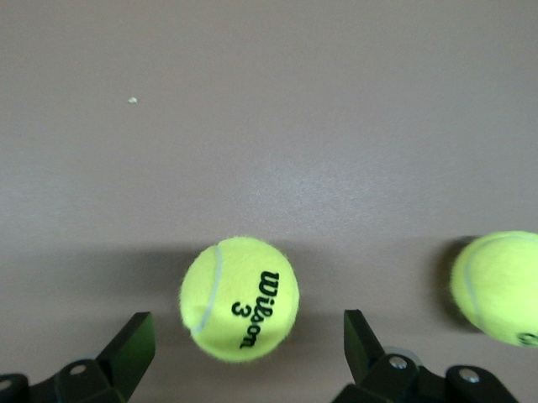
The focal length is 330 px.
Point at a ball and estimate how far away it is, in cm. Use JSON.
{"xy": [239, 297], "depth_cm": 16.3}
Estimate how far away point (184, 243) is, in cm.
22.0
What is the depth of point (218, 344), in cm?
16.7
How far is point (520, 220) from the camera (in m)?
0.228
